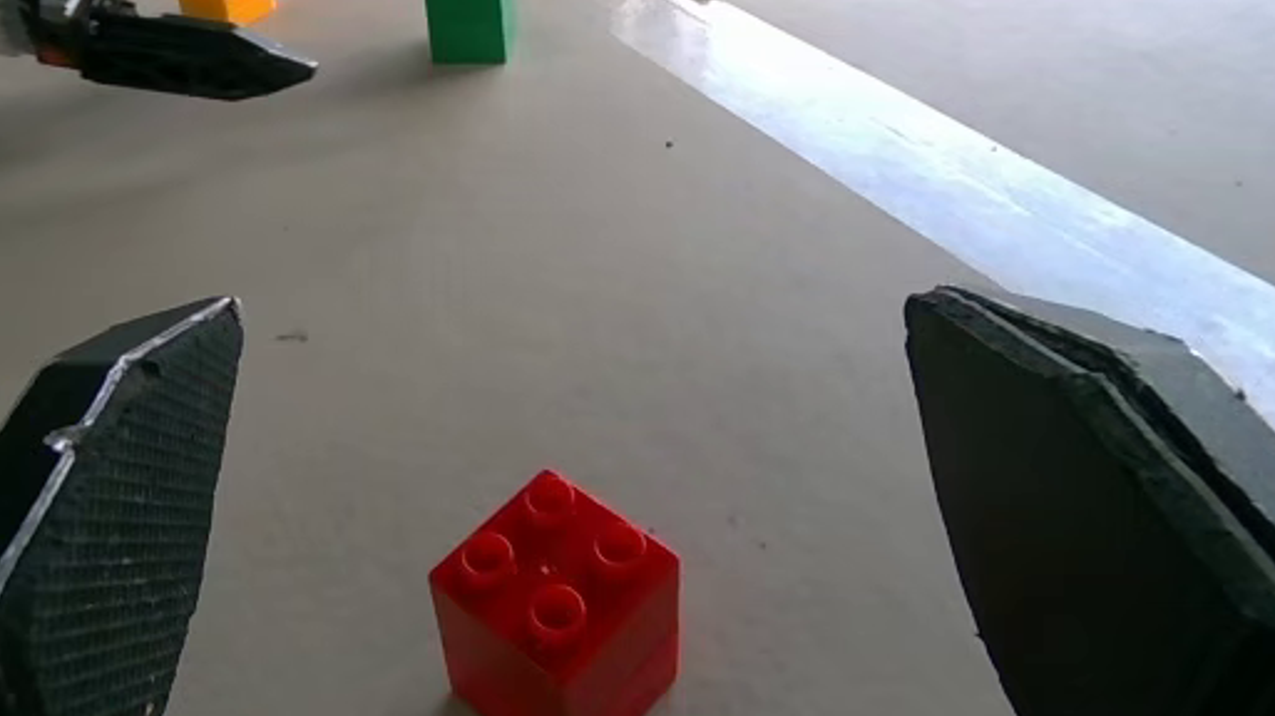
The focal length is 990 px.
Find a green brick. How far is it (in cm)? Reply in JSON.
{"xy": [470, 16], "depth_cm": 37.9}
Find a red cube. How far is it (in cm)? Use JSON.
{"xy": [560, 595], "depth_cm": 15.8}
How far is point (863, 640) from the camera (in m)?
0.182
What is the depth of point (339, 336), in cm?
26.7
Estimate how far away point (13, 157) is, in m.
0.365
